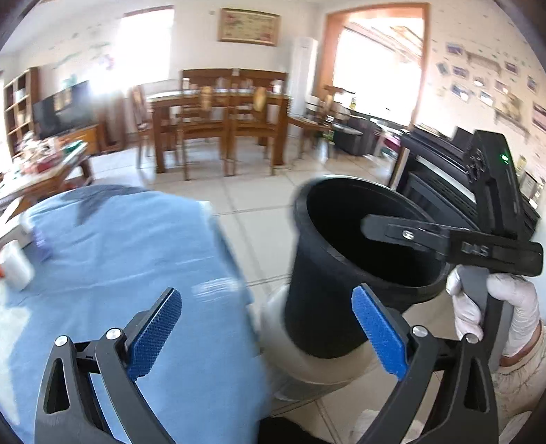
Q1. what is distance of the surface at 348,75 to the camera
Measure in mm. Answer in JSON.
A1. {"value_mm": 3260}

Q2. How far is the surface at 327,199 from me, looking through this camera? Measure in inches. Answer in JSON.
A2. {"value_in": 14.9}

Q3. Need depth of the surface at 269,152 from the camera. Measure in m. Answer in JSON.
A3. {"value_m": 2.492}

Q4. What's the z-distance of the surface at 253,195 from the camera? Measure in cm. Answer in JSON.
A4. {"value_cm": 175.9}

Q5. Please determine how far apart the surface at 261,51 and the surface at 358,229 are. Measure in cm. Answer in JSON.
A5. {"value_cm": 371.1}

